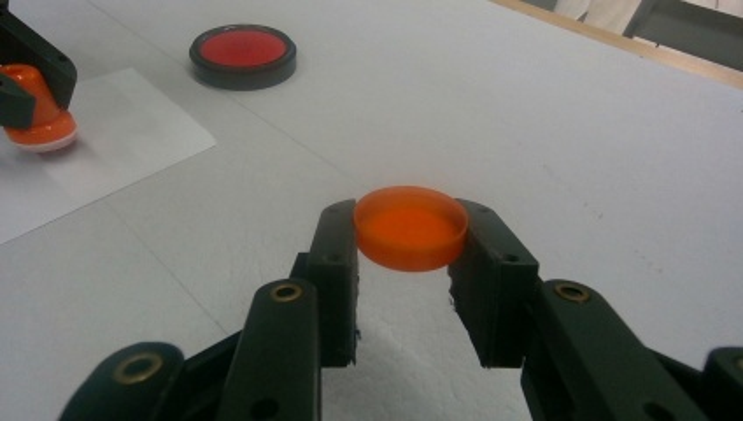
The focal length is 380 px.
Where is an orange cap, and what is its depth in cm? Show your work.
Position in the image: (48, 135)
Endpoints: (36, 70), (43, 152)
Size in pixels = √((43 - 36)² + (152 - 70)²) = 82 px
True size ≈ 3.6 cm
Distance = focal length × true size / size in pixels = 380 × 3.6 / 82 = 16.7 cm
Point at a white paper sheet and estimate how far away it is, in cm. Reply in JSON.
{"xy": [141, 135], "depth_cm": 20.3}
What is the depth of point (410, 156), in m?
0.210
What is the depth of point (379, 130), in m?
0.224
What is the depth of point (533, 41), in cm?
32.9
